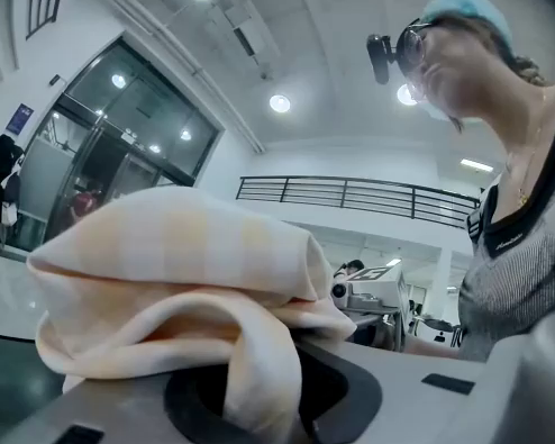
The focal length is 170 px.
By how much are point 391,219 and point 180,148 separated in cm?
500.0

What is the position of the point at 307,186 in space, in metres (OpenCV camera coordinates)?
(0.739, -0.899, 4.226)

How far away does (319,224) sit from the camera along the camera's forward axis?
3.67 meters

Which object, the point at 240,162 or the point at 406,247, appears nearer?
the point at 406,247

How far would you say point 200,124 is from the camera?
4.06 meters

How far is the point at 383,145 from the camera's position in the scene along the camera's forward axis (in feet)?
12.68

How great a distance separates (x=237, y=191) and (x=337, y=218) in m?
3.05

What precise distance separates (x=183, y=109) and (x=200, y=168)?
5.140 feet

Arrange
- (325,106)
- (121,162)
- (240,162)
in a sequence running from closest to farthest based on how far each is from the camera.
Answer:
(121,162)
(325,106)
(240,162)

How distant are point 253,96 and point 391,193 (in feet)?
12.90

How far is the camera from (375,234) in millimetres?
3169

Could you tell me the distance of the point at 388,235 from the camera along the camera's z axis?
307.6 cm

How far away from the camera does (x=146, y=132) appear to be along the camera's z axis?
290.3cm

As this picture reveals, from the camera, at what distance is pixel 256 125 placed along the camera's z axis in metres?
4.70

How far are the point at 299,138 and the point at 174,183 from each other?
142.22 inches

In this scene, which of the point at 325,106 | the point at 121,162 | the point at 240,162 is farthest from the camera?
the point at 240,162

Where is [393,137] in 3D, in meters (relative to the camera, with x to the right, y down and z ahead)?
(2.942, -2.203, 3.764)

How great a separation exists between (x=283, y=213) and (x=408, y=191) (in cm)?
284.2

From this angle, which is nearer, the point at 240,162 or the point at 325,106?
the point at 325,106

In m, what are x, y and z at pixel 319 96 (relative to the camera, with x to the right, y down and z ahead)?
(0.994, -2.926, 3.524)

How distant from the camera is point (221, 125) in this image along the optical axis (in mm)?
4289

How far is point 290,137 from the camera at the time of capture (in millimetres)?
4917
